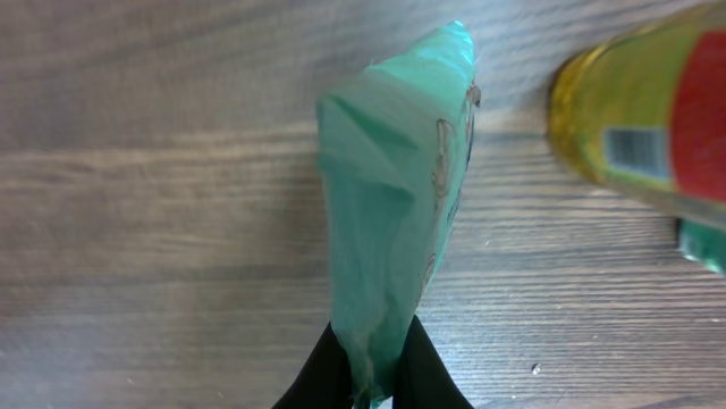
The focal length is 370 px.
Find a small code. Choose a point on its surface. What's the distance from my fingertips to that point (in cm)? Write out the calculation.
Where the fingertips would meet: pixel (360, 335), depth ≈ 9.5 cm
Small code: pixel (636, 147), depth ≈ 11.5 cm
Ahead = object depth − fingertip depth = 11.5 − 9.5 = 2.0 cm
Right of the fingertips ≈ 8.7 cm
Down from the fingertips ≈ -5.2 cm
Straight-line distance = √(ahead² + right² + down²) = √(2.0² + 8.7² + (-5.2)²) = 10.3 cm
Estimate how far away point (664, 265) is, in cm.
18.8
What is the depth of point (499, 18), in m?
0.166
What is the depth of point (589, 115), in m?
0.140
